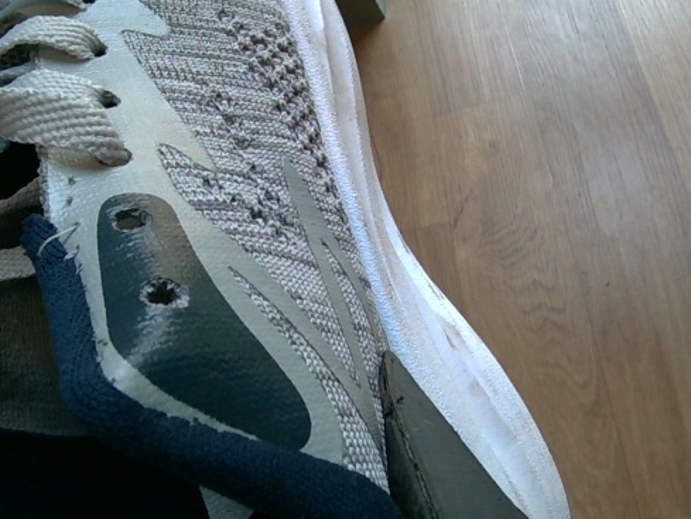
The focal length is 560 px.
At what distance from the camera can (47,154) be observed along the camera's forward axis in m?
0.075

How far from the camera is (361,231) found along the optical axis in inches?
4.74

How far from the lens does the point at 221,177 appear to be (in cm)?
8.2

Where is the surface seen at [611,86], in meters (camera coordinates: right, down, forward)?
(0.284, -0.185, 0.606)

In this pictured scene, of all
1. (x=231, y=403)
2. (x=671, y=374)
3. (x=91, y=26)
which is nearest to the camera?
(x=231, y=403)

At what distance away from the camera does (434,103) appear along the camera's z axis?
681 mm

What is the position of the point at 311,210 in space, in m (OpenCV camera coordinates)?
(-0.006, -0.008, 0.094)

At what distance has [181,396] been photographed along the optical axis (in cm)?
6.1

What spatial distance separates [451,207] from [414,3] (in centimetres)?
30.0

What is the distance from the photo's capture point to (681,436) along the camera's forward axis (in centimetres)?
48.6

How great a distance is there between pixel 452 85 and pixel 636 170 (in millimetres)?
230

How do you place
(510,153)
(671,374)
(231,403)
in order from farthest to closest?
(510,153), (671,374), (231,403)

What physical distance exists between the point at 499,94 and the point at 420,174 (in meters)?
0.131

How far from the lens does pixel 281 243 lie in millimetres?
81

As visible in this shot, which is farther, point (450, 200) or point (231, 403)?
point (450, 200)

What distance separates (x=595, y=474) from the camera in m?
0.502

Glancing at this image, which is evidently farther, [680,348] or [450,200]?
[450,200]

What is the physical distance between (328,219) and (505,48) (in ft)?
2.147

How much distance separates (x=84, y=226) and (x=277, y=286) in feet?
0.084

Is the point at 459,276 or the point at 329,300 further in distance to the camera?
the point at 459,276

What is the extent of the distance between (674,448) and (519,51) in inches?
17.61

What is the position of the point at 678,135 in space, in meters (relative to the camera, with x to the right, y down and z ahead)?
(0.330, -0.124, 0.565)

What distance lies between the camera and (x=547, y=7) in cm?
67.1
